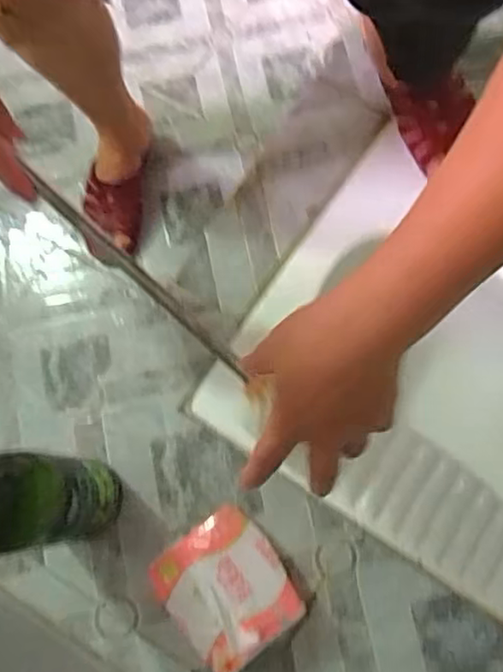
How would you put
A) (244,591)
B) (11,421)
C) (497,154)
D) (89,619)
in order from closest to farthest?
(497,154) → (244,591) → (89,619) → (11,421)

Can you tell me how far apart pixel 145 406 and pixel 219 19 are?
72.2cm

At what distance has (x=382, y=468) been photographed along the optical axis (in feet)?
1.968

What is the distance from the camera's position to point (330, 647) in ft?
1.842

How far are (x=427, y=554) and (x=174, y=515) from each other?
0.246 meters

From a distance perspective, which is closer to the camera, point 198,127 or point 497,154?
point 497,154

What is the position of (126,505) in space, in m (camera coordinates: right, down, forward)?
(-0.116, 0.163, 0.618)

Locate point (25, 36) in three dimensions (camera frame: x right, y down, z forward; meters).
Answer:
(-0.208, -0.284, 0.602)

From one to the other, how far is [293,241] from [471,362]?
0.303 metres

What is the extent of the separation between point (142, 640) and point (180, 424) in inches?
7.83

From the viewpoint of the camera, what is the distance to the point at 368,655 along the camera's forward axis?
0.553 m

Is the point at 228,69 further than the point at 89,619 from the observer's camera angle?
Yes

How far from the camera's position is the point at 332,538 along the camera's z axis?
1.916 feet

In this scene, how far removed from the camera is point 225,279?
66.3 centimetres

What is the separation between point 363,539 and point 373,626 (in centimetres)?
7.6

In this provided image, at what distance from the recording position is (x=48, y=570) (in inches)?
24.23

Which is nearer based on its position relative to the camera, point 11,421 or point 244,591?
point 244,591

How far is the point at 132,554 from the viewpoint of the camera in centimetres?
60.8

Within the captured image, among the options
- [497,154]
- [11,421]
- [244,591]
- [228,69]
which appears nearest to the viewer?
[497,154]

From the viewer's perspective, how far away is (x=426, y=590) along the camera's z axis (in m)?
0.558

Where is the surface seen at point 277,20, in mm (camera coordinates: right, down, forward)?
(51, -542, 1027)

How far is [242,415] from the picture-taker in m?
0.623

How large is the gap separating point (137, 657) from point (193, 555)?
119 millimetres
